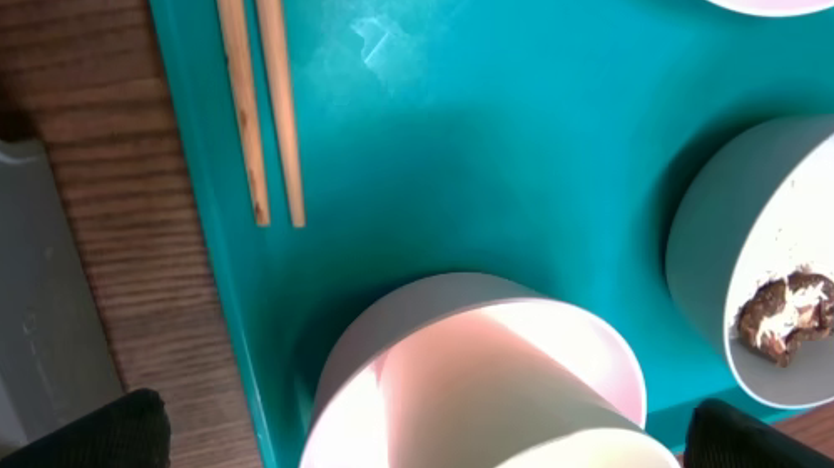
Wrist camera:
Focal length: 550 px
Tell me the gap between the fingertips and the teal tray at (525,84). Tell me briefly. The separation between the fingertips and the teal tray at (525,84) measures 128 millimeters.
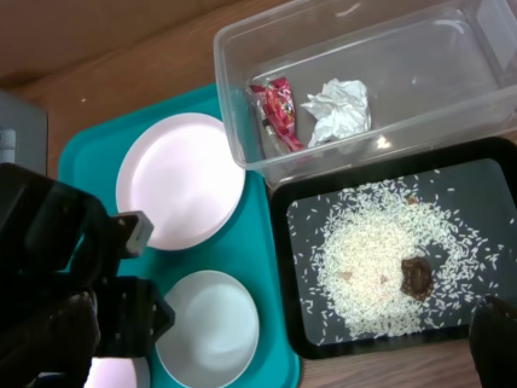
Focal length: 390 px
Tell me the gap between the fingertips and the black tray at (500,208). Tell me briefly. The separation between the fingertips and the black tray at (500,208) measures 394 millimeters.
